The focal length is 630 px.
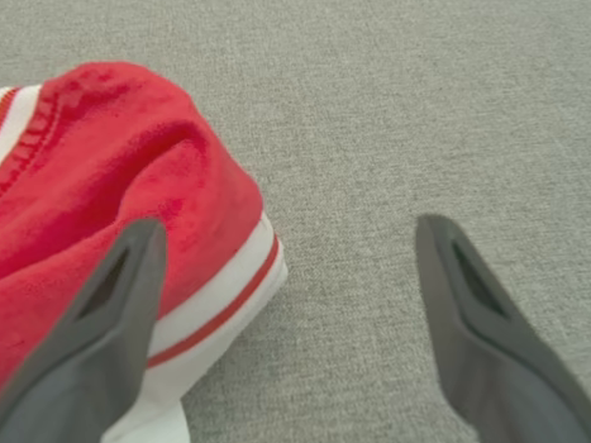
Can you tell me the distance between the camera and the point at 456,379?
0.085 meters

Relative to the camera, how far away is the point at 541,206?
0.211 m

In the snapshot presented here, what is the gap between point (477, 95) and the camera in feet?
0.838

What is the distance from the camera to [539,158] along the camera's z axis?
228 mm

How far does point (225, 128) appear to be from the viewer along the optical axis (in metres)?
0.237

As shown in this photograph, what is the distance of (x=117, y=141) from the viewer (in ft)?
0.468

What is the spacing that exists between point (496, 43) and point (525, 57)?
0.054ft

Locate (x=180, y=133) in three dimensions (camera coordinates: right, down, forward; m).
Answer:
(-0.028, -0.021, 0.148)

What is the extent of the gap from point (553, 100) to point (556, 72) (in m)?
0.023

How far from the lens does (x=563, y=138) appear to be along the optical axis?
237 mm

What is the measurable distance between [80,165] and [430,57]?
18.2 cm

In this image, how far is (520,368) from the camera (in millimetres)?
75

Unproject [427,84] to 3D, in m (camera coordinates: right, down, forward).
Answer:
(0.054, -0.057, 0.260)

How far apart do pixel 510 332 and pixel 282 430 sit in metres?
0.093

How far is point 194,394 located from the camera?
0.537 feet

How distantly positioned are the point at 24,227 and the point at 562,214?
164 millimetres

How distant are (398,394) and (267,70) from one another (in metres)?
0.153

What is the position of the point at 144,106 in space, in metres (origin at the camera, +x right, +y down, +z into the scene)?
(-0.035, -0.026, 0.141)
